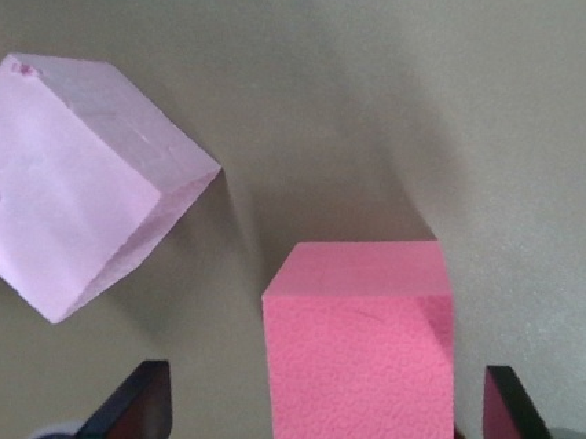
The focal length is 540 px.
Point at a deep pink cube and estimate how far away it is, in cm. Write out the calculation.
Position in the image: (361, 372)
Opposite edges: (267, 353), (451, 353)
Size in pixels = 451 − 267 = 184 px
True size ≈ 5.7 cm
Distance from the camera = focal length × true size / size in pixels = 540 × 5.7 / 184 = 16.7 cm
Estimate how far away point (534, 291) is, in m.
0.22
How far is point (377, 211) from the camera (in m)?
0.22
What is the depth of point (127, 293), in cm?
23.4
